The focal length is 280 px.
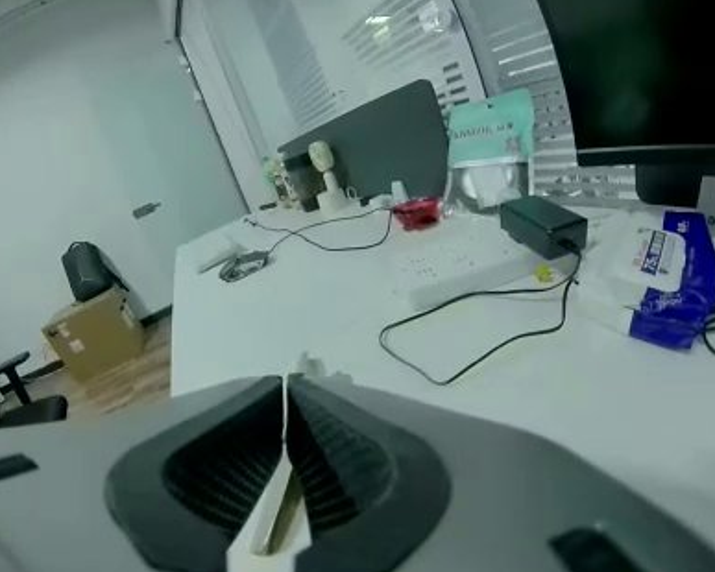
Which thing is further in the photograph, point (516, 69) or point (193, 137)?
point (193, 137)

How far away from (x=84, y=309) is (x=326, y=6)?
2.399 metres

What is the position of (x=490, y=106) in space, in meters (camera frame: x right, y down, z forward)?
(0.233, -0.279, 0.400)

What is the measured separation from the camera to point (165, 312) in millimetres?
2107

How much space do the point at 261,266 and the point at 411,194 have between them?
1.212 ft

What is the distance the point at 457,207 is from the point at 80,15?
128.92 inches

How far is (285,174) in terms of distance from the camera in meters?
0.939

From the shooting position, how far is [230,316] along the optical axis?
408 millimetres

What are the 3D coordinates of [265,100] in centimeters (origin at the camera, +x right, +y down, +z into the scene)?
(-39.1, -85.8, 106.1)

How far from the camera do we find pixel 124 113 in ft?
4.750

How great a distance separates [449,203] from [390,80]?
0.331 m

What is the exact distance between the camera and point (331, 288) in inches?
15.99

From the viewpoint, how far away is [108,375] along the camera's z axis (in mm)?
1610

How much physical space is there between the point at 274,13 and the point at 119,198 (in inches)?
76.16

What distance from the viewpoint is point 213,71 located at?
4.340 ft

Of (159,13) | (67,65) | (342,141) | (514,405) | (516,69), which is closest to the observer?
(514,405)

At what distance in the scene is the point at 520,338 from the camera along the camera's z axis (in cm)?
23.6

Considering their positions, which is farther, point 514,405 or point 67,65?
point 67,65

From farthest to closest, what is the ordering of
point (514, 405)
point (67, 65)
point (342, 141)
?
point (67, 65)
point (342, 141)
point (514, 405)

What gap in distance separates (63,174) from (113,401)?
185.9cm

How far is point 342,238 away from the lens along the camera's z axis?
1.897 ft

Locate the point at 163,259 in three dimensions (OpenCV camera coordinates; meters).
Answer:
(-1.618, -0.188, 1.972)

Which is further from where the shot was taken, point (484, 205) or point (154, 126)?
point (154, 126)
